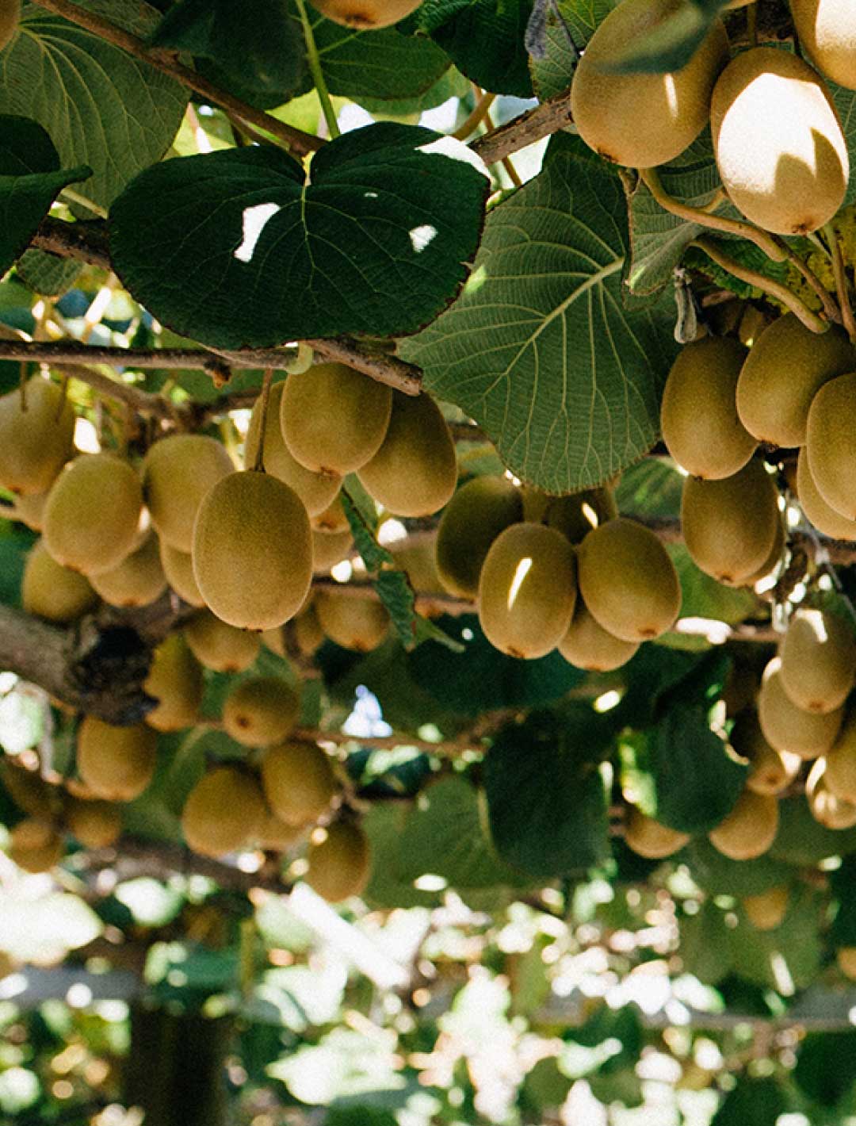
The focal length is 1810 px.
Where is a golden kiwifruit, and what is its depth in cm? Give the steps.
Location: (778, 142)
Endpoints: (751, 50), (805, 232)
Span in pixels = sqrt((805 - 751)^2 + (232 - 50)^2) = 190 px
True span: about 6.5 cm
Depth = focal length * true span / span in pixels = 1810 * 6.5 / 190 = 61.9 cm
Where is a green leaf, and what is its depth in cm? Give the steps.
Location: (303, 238)
Endpoints: (114, 262), (482, 214)
Span in pixels = sqrt((482 - 114)^2 + (262 - 214)^2) = 371 px
True span: about 14.5 cm
Depth = focal length * true span / span in pixels = 1810 * 14.5 / 371 = 70.7 cm
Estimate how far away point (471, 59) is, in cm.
82.7
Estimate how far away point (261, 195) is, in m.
0.718
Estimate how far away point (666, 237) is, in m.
0.759
